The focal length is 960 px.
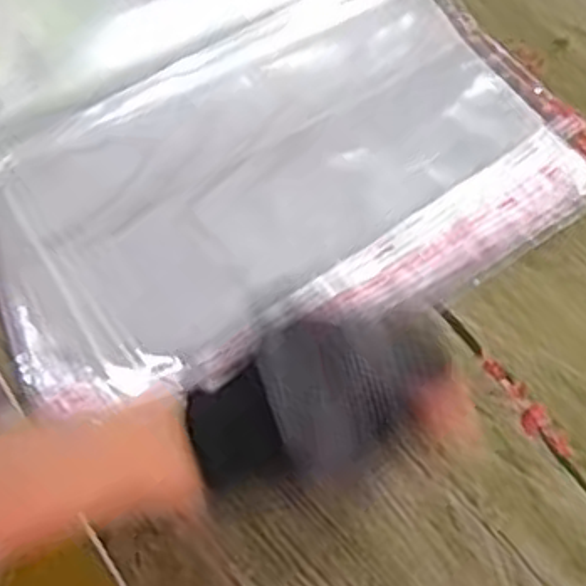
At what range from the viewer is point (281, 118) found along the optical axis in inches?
24.22

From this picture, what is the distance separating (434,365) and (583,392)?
0.134m

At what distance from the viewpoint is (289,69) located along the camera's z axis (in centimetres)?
63.4

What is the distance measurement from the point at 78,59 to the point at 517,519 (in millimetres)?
405

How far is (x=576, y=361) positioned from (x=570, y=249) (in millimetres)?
71

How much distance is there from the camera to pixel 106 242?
0.579m

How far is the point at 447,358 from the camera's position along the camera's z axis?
428 millimetres

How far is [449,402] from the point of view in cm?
43.0

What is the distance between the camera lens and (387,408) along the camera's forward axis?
0.429 metres

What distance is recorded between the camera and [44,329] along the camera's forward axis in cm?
55.6

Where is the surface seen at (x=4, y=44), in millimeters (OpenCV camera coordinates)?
(-194, -170, 669)

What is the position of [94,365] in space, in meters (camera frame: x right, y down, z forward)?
(-0.106, 0.038, 0.548)

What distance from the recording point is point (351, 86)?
0.619 meters

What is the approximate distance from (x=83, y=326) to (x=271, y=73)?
0.207m

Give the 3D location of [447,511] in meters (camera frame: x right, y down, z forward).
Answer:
(0.080, 0.112, 0.496)

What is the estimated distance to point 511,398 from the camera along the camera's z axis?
51.8 centimetres
